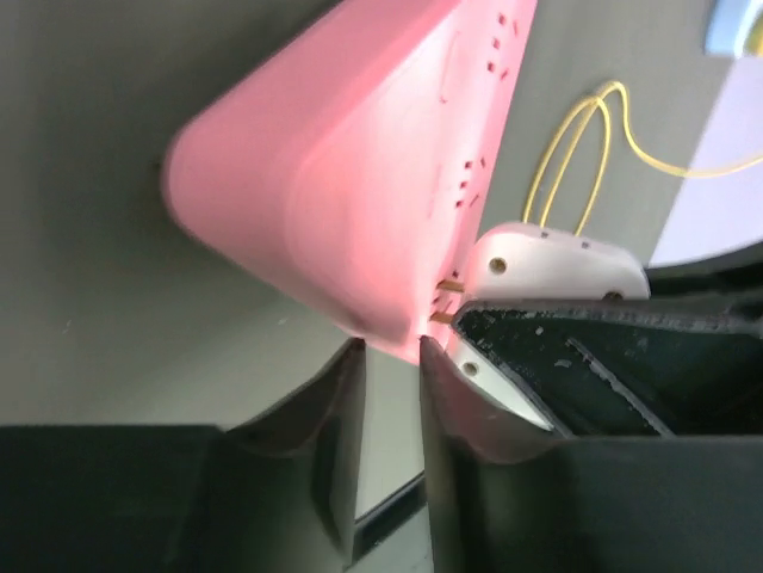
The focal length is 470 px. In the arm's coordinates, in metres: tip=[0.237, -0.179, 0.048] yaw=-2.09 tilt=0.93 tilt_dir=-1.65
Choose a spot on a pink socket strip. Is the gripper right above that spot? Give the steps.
Pink socket strip: pixel (335, 173)
Where the gripper would land: (313, 307)
Offset right in the picture ≈ -0.034 m (measured in the arm's xy plane; from this camera angle, the point appears right of the landing spot)
Offset up in the picture ≈ 0.067 m
Picture right, in the arm's axes = (cos(yaw), sin(yaw)) = (cos(-2.09), sin(-2.09)) = (-0.496, -0.868)
Picture up, in the arm's axes = (-sin(yaw), cos(yaw)) = (0.868, -0.496)
Move = offset right × picture right + offset up × picture up = -0.034 × (-0.496, -0.868) + 0.067 × (0.868, -0.496) = (0.075, -0.004) m
Goal = tip + move = (0.237, -0.179) + (0.075, -0.004) = (0.312, -0.183) m
Length of the move = √(0.075² + (-0.004)²) = 0.075 m
Lined up (within 0.02 m)? 0.075 ≥ 0.02, so no
